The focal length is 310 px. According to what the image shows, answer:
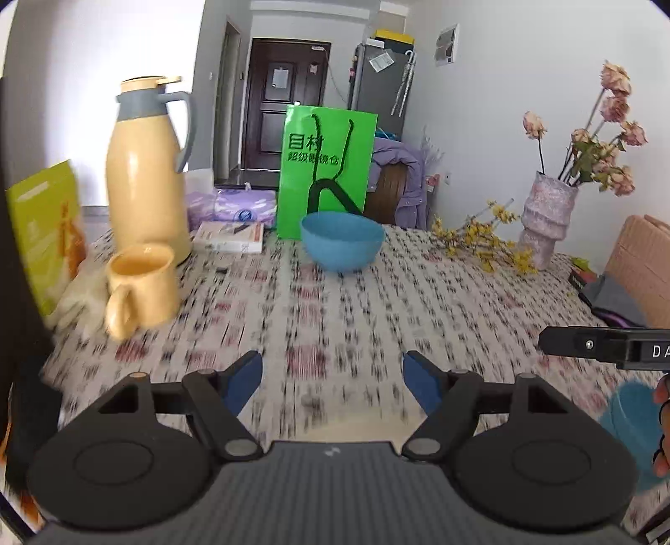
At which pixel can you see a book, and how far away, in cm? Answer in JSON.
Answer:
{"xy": [230, 237], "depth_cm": 56.9}

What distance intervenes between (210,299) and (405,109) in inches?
121.82

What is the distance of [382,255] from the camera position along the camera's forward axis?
25.05 inches

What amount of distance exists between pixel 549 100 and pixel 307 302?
1.35 metres

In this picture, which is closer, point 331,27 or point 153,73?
point 153,73

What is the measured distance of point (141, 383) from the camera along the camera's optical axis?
0.08 m

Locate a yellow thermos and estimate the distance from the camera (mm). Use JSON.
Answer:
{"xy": [147, 168], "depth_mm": 383}

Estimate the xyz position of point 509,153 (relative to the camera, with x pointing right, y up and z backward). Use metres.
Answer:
(0.883, 0.634, -1.302)

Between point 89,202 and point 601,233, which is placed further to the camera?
point 89,202

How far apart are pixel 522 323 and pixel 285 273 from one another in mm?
423

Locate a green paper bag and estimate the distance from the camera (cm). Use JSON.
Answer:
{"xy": [327, 172], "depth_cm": 58.3}

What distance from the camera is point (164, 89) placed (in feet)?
1.19

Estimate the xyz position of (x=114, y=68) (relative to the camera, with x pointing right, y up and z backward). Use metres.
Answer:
(-2.008, 1.933, -1.839)

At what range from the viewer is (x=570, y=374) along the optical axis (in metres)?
0.36

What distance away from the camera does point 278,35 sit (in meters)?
3.61

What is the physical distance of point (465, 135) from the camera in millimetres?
1737

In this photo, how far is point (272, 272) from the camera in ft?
1.69

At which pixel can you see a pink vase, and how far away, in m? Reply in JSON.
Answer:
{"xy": [545, 218], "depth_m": 0.639}

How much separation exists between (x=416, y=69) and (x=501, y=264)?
8.938 feet

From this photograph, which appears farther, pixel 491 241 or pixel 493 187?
pixel 493 187

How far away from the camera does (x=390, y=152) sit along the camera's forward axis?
121.3 cm

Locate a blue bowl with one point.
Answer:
(342,241)

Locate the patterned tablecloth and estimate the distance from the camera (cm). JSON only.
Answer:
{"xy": [377, 302], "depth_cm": 47.9}
